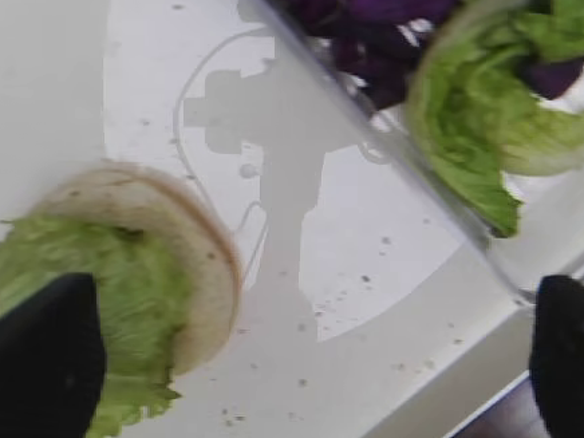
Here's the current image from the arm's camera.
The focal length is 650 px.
### What's the left-right separation from the fingertips to the lettuce at (x=143, y=285)?
left: 6.0cm

